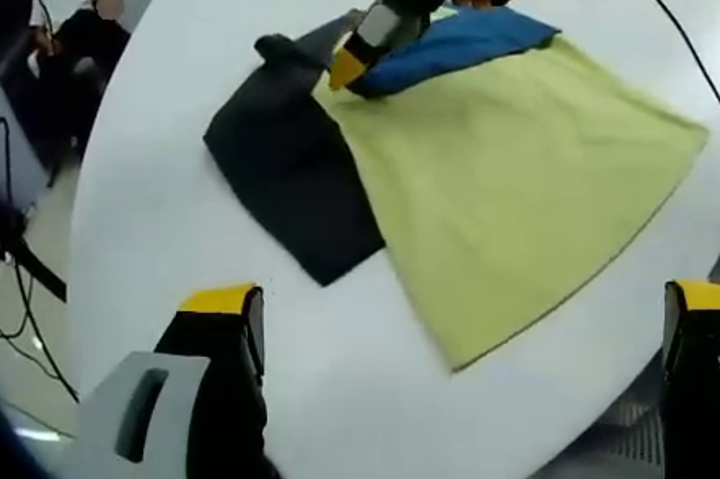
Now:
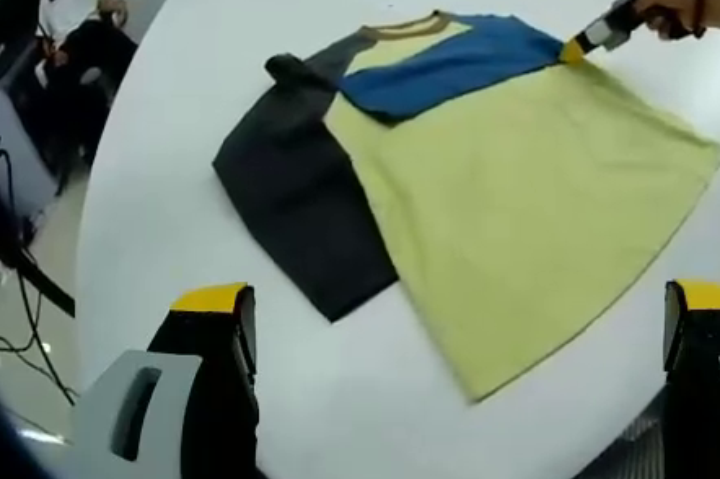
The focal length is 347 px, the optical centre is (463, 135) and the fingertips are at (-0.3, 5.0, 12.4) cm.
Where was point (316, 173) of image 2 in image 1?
[305, 146]
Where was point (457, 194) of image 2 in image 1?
[442, 165]
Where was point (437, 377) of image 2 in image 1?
[420, 345]
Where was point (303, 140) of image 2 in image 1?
[292, 114]
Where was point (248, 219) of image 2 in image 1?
[239, 190]
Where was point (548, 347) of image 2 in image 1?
[532, 315]
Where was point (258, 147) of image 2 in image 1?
[248, 121]
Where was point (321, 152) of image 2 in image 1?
[310, 125]
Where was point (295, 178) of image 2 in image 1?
[285, 150]
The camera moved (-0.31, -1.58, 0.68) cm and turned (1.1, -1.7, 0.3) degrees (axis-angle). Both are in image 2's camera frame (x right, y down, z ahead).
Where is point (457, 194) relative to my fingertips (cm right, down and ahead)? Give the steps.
Same point in image 1: (442, 165)
Lens distortion: small
With the camera's turn undone = (442, 165) rotated by (-1.1, 1.7, -0.3) degrees = (452, 172)
Parallax in y = 172 - 194 = -22 px
Pixels from centre = 172 - 135 = 37 px
Depth = (focal length × move down - pixels from centre × move ahead) / parallax = (347 × (-1.58) - 37 × 0.68) / (-22) = (-548.26 - 25.16) / (-22) = -573.42 / (-22) = 26.1 cm
Right of the camera = (x - centre x) × depth / focal length = (457 - 463) × 26.1 / 347 = -0.5 cm
Down from the camera = (y - centre y) × depth / focal length = (194 - 135) × 26.1 / 347 = 4.4 cm
From the fingertips = (right, down, depth) - fingertips = (-0.5, 4.4, 26.1) - (-0.3, 5.0, 12.4) = (-0.2, -0.6, 13.7) cm
Between the fingers? no
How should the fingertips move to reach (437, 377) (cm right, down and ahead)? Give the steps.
Same point in image 1: (420, 345)
Lens distortion: too large to triangulate
Depth ≈ 15.9 cm
Right of the camera ≈ -1.5 cm
Down from the camera ≈ 13.5 cm
From the fingertips = (right, down, depth) - fingertips = (-1.5, 13.5, 15.9) - (-0.3, 5.0, 12.4) = (-1.2, 8.5, 3.5) cm
Between the fingers? no
